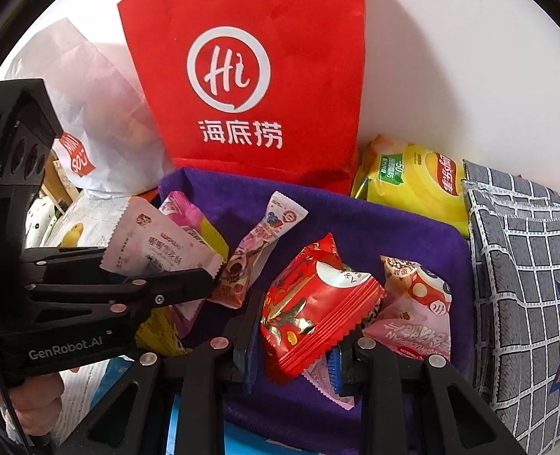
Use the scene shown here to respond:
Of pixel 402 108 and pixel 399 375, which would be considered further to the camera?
pixel 402 108

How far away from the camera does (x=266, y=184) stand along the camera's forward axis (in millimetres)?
241

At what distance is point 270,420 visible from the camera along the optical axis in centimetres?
11.3

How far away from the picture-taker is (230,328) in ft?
0.284

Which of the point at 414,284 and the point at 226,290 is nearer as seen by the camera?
the point at 414,284

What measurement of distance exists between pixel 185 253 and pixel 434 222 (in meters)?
0.213

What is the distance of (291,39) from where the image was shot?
128 mm

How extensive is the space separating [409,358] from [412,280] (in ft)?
0.273

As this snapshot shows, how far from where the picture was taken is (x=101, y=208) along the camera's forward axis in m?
0.312

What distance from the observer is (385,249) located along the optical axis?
0.678ft

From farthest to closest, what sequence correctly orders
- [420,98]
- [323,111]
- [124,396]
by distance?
[420,98] > [323,111] > [124,396]

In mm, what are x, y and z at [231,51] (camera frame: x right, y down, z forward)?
(-41, -142, 149)

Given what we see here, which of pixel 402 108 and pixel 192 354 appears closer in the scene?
pixel 192 354

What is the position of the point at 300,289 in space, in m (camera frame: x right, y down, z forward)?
(0.008, 0.024, 0.089)

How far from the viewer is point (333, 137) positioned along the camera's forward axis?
0.183 m

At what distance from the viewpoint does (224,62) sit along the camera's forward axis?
158mm

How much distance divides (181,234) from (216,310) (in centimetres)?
8.3

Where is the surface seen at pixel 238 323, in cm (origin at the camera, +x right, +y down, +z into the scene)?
(-1.7, 3.9, 9.0)

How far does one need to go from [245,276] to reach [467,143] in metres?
0.317

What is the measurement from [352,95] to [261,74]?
72 millimetres

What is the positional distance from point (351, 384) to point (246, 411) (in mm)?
100

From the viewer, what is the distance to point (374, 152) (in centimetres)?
24.4

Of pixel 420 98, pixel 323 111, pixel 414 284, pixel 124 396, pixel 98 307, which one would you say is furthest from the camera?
pixel 420 98
